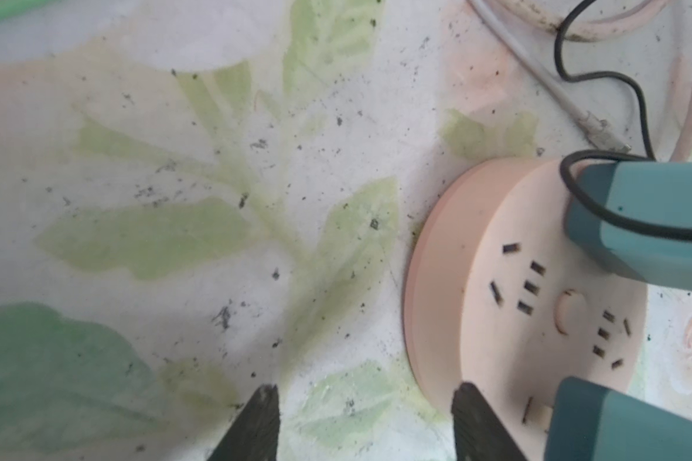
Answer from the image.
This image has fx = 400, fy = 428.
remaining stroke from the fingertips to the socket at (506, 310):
3 cm
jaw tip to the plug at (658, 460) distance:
7 cm
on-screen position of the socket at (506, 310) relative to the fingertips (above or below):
above
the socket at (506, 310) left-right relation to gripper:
right
